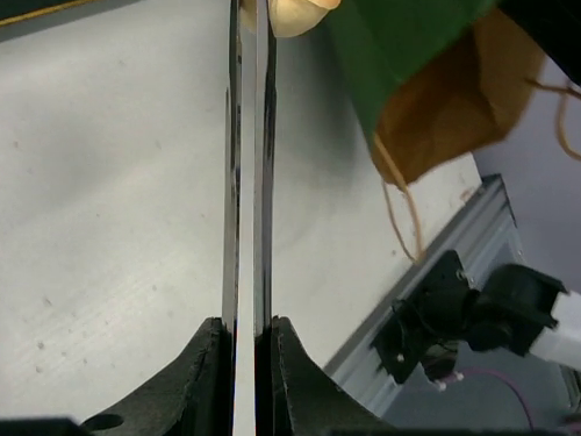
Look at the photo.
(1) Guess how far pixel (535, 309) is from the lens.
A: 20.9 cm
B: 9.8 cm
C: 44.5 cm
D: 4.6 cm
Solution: C
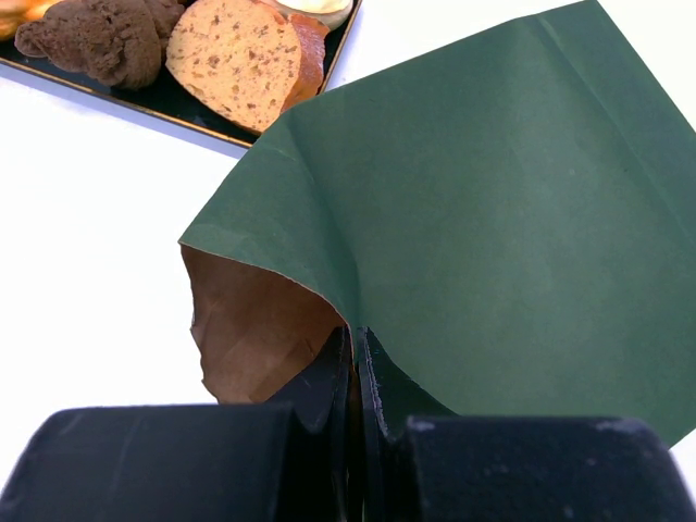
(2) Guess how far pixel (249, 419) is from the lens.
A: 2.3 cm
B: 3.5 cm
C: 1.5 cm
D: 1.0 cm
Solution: B
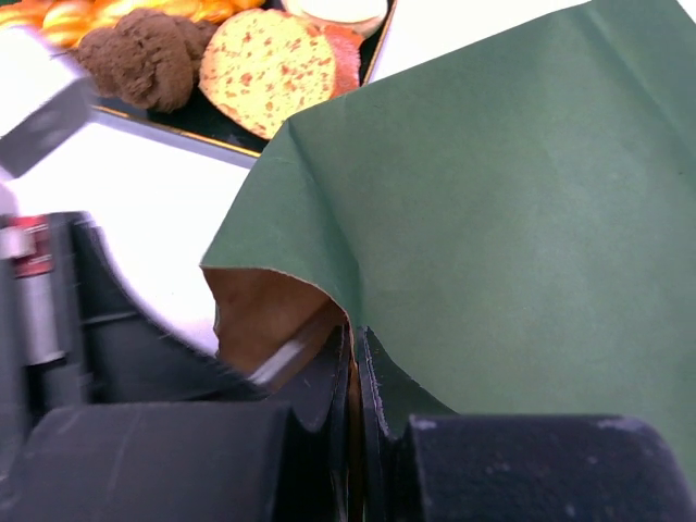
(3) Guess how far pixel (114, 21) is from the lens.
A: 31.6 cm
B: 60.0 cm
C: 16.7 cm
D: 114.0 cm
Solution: A
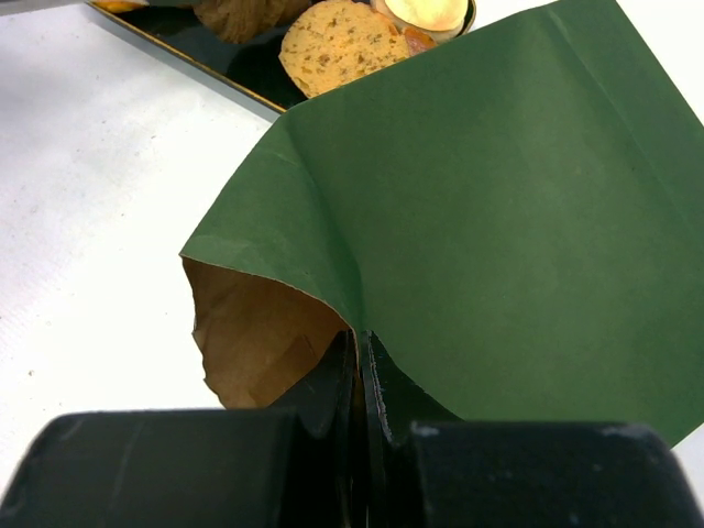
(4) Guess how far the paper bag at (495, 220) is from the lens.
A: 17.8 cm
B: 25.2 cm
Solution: A
